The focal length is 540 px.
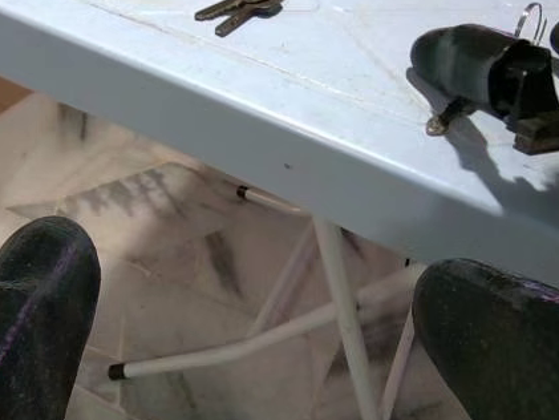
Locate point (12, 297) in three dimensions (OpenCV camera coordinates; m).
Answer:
(-0.035, 0.011, 0.067)

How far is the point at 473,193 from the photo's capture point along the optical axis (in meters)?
0.211

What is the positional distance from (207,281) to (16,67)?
0.755 m

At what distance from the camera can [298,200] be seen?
245mm

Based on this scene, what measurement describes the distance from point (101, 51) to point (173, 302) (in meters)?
0.758

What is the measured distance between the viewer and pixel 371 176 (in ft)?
0.728

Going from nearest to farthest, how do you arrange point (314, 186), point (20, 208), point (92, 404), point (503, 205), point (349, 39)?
point (503, 205), point (314, 186), point (349, 39), point (92, 404), point (20, 208)

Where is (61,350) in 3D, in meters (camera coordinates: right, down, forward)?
(-0.033, 0.021, 0.078)

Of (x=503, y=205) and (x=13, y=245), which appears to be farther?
(x=503, y=205)

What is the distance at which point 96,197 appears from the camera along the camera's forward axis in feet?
3.550

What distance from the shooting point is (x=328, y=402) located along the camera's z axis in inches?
35.29

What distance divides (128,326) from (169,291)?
0.098m

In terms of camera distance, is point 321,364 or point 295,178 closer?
point 295,178

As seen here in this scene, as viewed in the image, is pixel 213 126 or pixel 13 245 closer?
pixel 13 245

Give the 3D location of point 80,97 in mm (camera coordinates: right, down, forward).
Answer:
(-99, -56, 261)

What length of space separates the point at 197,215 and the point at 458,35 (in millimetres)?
900

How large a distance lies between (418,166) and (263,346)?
2.003 feet

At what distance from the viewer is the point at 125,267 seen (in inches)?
38.65

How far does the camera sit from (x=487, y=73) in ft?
0.675

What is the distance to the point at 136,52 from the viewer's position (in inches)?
9.47

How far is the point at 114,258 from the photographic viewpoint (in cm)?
99.1

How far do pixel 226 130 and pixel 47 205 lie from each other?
92.1 centimetres

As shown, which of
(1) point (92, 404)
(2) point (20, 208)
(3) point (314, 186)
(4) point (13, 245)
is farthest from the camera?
(2) point (20, 208)
